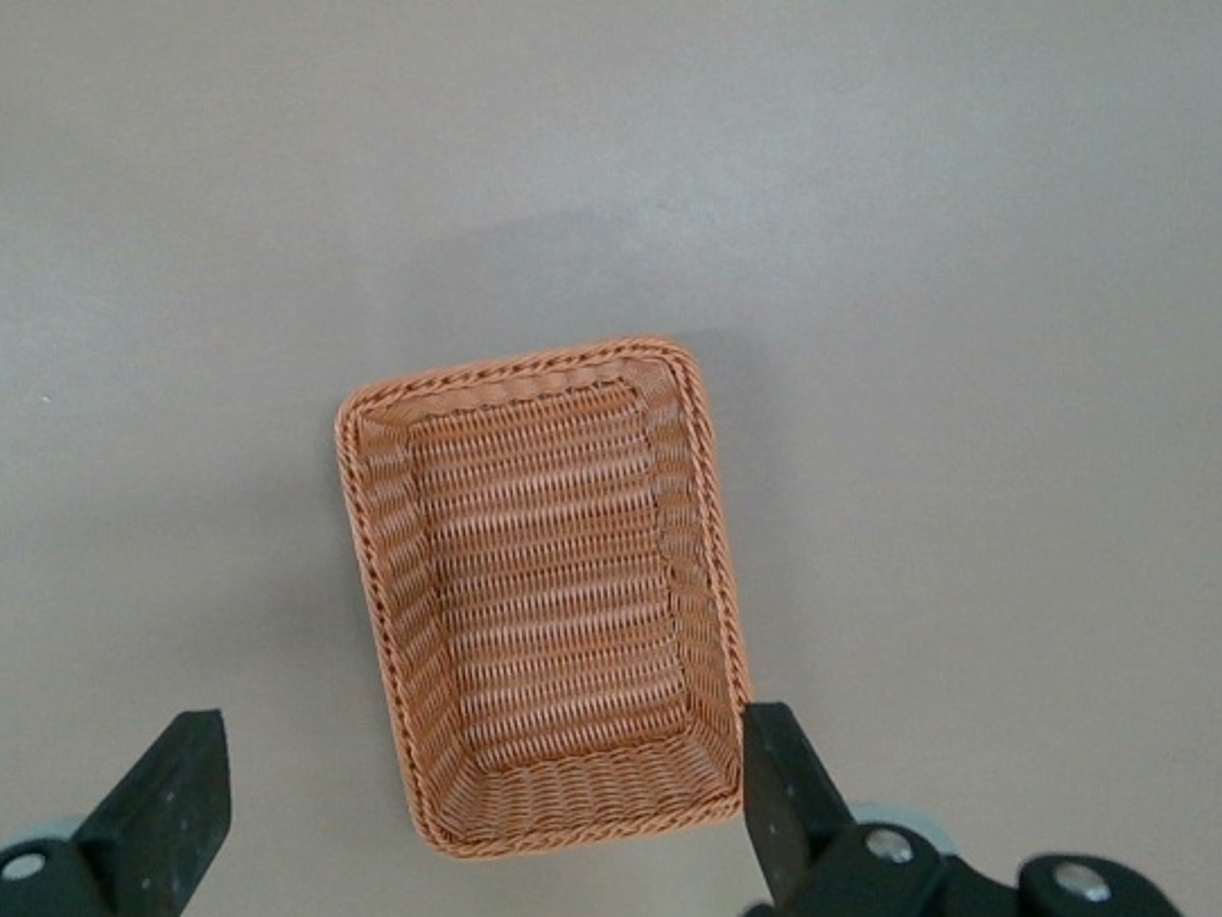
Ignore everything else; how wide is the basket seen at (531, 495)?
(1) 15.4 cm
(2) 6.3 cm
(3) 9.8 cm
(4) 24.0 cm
4
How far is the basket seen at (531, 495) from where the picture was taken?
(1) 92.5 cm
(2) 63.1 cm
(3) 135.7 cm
2
